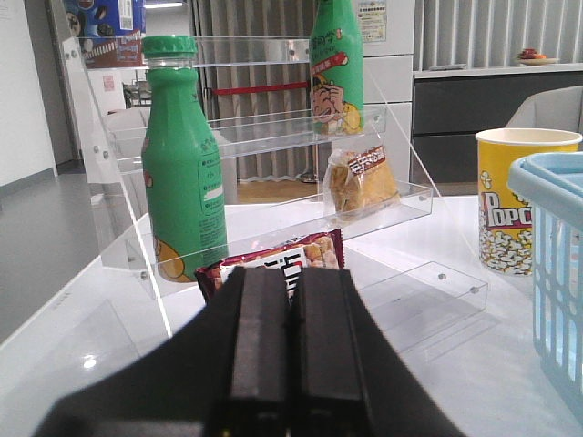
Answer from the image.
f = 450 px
[request] Would panning the wrist camera slightly right bring the yellow cup nearer the image centre?
[reply] yes
[request] To make space for a caption beside the yellow cup, away from the green bottle seen at [180, 158], should the image be padded on the left or right edge?
[reply] right
[request] If a second camera were placed far out along the first camera's view direction, facing back at it, which object would it see as more distant, the yellow cup or the green bottle seen at [180, 158]?
[reply] the green bottle
[request] Suppose you list the objects from nearest to farthest relative to the camera. Is the yellow cup listed later than the green bottle seen at [180, 158]?
[reply] yes
